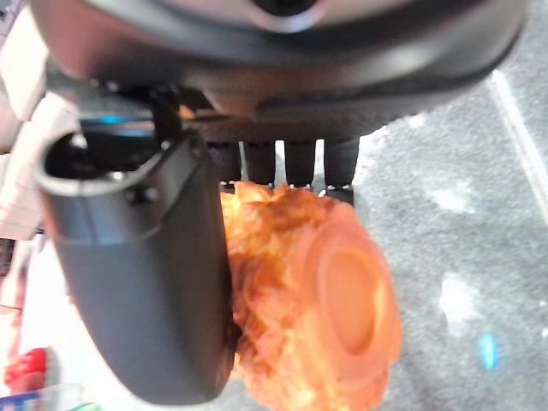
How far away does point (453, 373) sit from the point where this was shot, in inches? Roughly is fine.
It's about 5 in away.
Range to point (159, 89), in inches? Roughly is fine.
2 in, roughly.
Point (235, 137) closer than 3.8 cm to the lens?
no
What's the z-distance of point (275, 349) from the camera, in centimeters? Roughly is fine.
Point (275, 349) sits about 7 cm away.
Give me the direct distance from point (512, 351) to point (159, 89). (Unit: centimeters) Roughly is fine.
Roughly 18 cm in a straight line.
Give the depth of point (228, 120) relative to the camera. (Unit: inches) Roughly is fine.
3 in from the camera.
